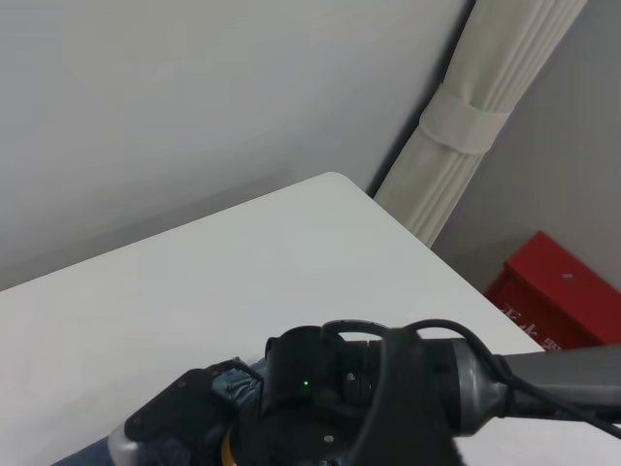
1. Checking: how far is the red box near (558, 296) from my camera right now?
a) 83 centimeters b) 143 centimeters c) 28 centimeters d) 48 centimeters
b
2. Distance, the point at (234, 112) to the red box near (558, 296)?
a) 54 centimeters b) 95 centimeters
b
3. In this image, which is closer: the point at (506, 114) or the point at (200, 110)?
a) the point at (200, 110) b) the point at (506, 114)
a
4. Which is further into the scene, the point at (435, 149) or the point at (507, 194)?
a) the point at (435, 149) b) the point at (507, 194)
b
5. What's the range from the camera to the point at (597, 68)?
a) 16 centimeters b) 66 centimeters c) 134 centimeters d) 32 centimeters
c
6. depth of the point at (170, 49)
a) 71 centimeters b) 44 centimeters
a
